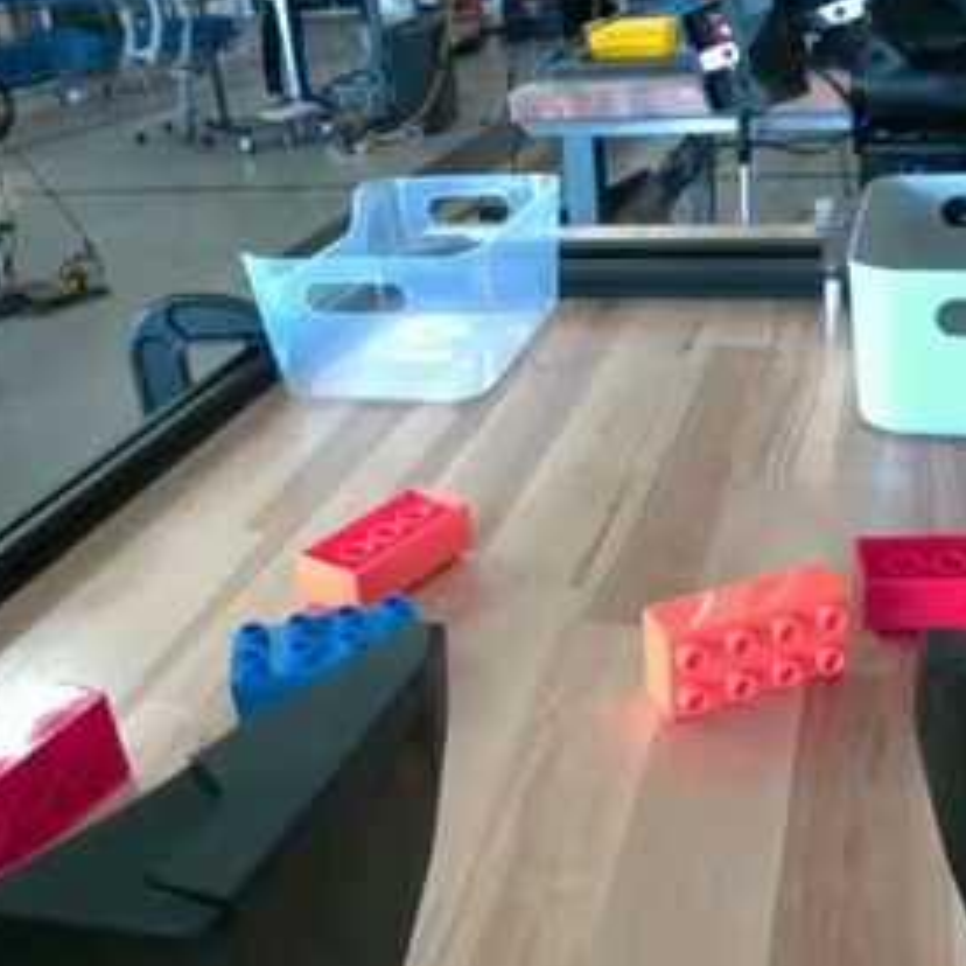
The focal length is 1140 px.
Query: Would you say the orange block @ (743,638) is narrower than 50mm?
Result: yes
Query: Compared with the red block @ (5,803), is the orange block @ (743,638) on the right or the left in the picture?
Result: right
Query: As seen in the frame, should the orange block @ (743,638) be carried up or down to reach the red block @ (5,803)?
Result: down
